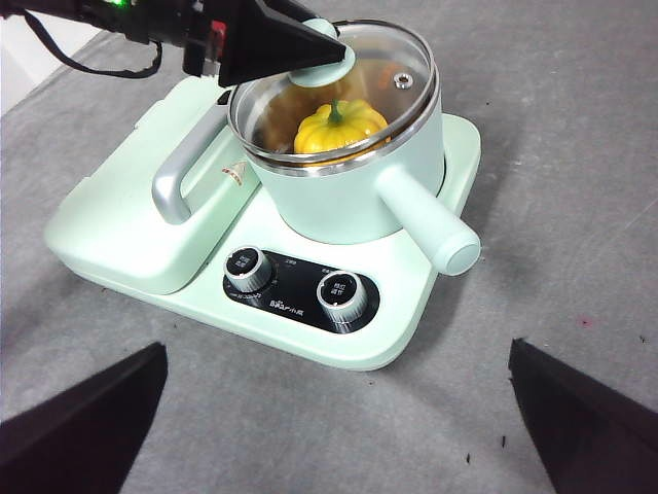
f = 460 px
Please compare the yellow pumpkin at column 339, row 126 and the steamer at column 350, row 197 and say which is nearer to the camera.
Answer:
steamer
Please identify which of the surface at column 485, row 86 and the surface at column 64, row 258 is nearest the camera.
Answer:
surface at column 64, row 258
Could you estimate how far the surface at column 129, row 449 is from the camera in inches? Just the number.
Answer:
4.1
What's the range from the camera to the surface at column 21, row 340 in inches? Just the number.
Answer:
18.6
